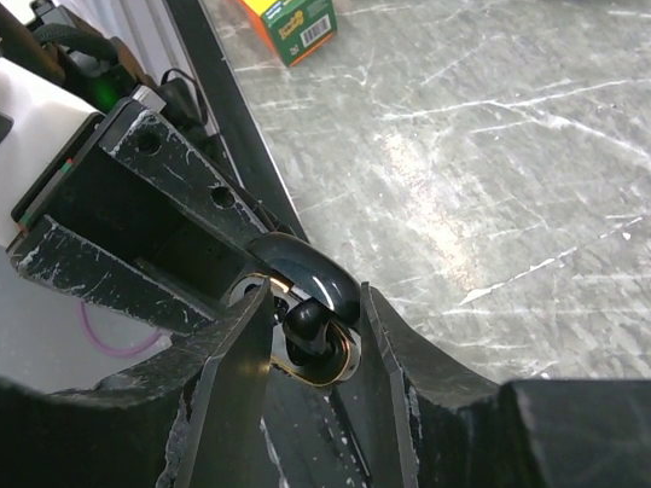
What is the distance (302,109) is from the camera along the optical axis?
0.496 m

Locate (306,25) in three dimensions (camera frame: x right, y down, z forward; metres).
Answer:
(-0.020, -0.220, 0.476)

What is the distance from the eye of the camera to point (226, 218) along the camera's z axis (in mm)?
182

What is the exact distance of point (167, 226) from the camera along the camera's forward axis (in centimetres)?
19.9

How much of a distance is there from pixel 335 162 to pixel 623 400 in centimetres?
45.2

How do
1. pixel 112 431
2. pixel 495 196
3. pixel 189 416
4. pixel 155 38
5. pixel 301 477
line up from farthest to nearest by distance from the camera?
pixel 155 38, pixel 495 196, pixel 301 477, pixel 189 416, pixel 112 431

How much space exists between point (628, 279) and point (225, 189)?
37.1 cm

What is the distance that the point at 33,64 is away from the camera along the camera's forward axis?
21.2 cm

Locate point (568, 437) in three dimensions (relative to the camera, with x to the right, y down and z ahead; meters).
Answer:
(0.016, 0.013, 0.031)

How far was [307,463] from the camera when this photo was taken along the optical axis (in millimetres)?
408

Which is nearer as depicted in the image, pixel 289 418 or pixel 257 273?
pixel 257 273

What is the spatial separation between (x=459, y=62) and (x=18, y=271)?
1.453 ft

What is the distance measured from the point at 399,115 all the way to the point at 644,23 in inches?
9.94

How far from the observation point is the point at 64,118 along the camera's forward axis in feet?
0.541

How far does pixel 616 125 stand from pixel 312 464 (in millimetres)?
411

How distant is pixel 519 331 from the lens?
1.327 feet

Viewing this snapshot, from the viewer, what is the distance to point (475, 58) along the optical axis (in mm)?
474

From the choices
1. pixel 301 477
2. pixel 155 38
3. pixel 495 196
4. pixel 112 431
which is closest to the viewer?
pixel 112 431

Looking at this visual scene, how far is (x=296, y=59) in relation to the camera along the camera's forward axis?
1.665ft

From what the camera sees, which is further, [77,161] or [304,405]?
[304,405]

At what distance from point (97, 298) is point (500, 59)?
444 mm

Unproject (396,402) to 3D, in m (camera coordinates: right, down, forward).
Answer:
(0.011, 0.024, 0.070)

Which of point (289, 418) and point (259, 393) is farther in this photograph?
point (289, 418)
